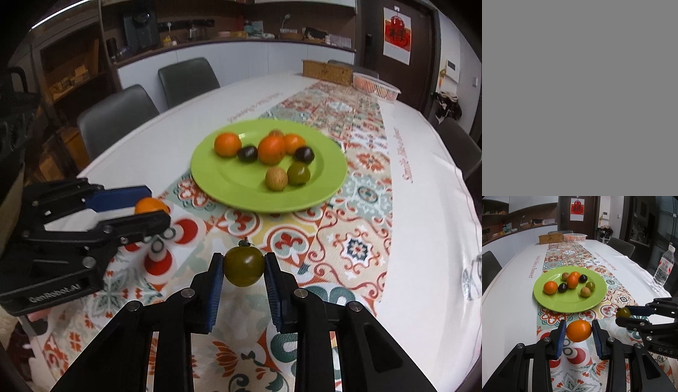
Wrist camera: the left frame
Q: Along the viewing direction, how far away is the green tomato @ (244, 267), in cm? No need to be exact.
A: It's 10 cm away.
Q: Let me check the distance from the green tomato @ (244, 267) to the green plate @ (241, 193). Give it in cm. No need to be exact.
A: I get 11 cm.
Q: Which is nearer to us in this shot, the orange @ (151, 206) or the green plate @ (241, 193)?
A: The orange, I think.
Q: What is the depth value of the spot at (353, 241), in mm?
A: Maybe 167 mm.
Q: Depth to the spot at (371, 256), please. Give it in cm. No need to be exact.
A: Roughly 15 cm.
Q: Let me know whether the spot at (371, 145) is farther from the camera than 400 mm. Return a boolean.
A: false
